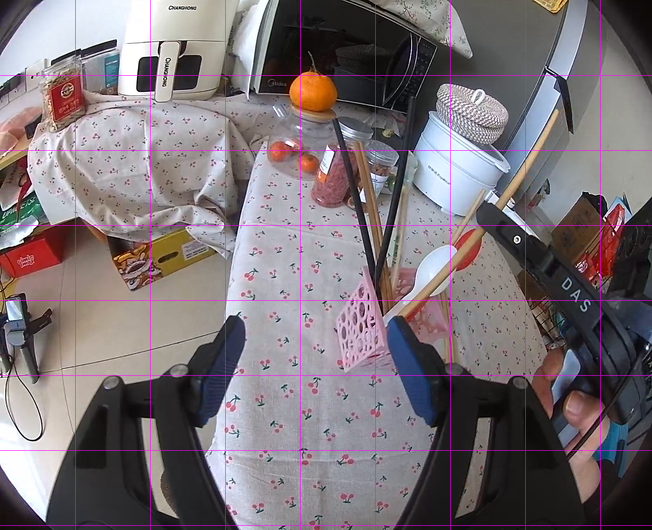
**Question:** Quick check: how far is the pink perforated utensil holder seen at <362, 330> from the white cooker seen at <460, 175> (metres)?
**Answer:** 0.421 meters

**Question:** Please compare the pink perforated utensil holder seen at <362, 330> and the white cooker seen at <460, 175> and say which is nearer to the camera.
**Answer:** the pink perforated utensil holder

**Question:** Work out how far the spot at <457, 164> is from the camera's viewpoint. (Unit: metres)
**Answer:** 0.436 meters

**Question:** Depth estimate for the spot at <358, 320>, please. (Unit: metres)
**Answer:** 0.233 meters

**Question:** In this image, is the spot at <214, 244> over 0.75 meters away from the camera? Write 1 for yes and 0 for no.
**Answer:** 0

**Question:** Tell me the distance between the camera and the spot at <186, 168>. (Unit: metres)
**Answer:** 0.459 meters

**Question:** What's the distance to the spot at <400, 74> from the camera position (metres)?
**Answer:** 0.486 meters

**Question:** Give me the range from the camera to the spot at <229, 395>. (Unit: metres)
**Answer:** 0.207 meters

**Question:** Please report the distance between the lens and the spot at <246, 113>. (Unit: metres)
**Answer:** 0.450 meters

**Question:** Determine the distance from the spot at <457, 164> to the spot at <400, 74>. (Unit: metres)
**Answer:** 0.286 meters

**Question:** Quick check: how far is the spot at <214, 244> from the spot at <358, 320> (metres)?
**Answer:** 0.469 meters

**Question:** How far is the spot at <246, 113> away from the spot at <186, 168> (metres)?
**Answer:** 0.172 meters

